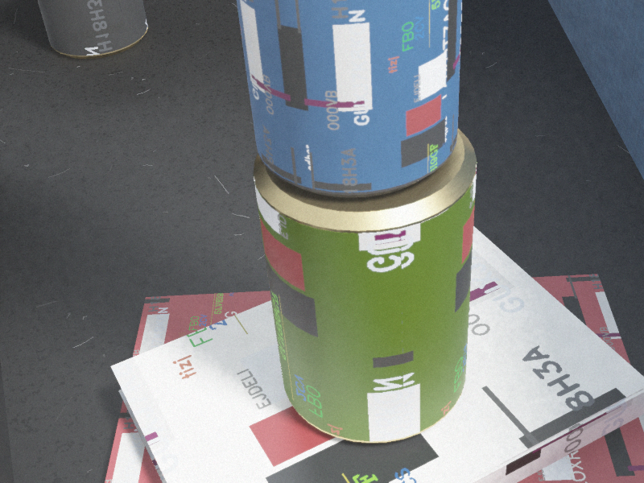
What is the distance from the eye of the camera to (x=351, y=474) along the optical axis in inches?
12.91

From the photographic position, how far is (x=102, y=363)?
41.6cm

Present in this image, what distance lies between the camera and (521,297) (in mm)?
393

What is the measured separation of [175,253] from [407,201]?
229 millimetres

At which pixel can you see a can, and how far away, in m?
[372, 299], 0.286 m

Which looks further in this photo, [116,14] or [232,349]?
[116,14]

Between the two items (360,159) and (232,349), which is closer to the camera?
(360,159)

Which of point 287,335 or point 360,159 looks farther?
point 287,335

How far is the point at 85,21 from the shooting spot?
631 millimetres

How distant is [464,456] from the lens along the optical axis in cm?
33.0

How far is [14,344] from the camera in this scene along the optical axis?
42.9 centimetres

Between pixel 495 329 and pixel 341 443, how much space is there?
0.286 ft

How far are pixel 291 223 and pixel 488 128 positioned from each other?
0.298 metres

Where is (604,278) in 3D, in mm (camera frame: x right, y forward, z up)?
(139, 437, -18)

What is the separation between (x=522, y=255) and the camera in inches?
17.89

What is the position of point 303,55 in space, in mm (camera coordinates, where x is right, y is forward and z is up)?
(-5, 242, 50)

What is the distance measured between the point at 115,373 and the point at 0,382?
66 mm

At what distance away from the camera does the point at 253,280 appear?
0.454 m
